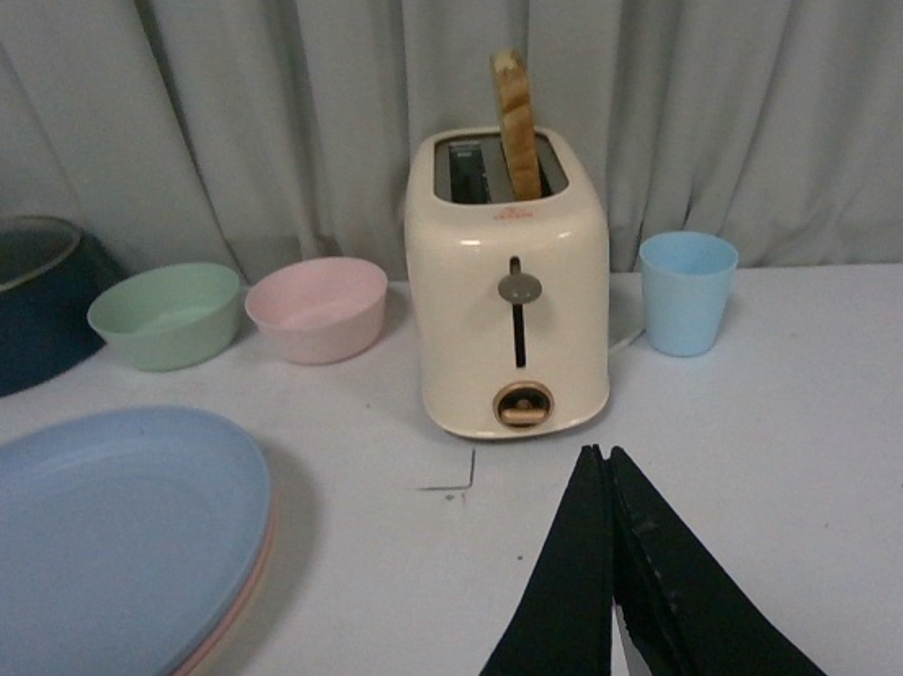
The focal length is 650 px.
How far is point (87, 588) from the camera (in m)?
0.366
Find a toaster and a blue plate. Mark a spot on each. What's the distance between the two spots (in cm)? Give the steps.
Toaster: pixel (510, 276), depth ≈ 37.1 cm
Blue plate: pixel (136, 508), depth ≈ 41.3 cm
Offset in the image plane ≈ 28.1 cm
Depth offset = 41.3 - 37.1 = 4.2 cm
Straight-line distance = √(offset in the image plane² + depth offset²) = √(28.1² + 4.2²) = 28.4 cm
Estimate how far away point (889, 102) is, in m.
0.551
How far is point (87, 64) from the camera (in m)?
0.512
